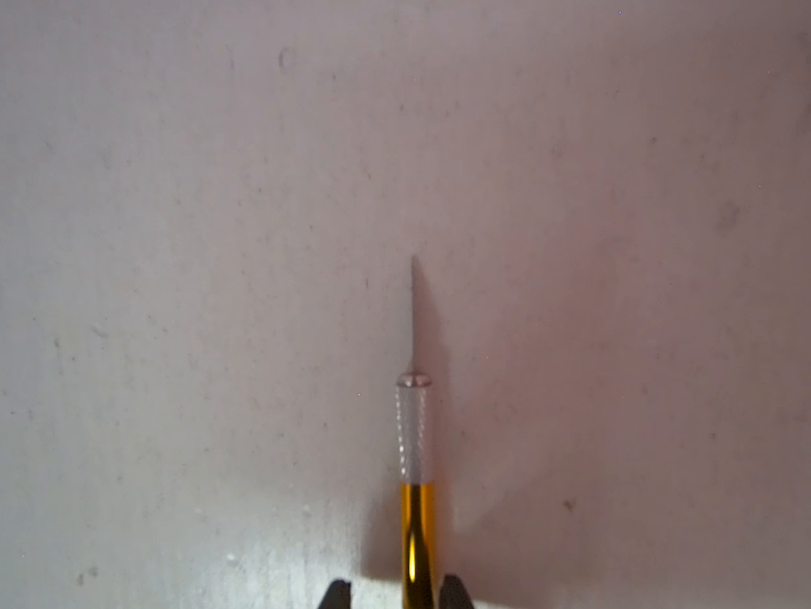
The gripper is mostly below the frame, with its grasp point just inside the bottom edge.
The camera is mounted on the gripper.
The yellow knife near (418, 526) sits 0.015 metres from the gripper's fingertips.
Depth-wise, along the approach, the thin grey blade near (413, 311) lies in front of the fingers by 0.027 metres.
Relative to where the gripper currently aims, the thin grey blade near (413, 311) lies 0.003 metres to the right and 0.053 metres up.
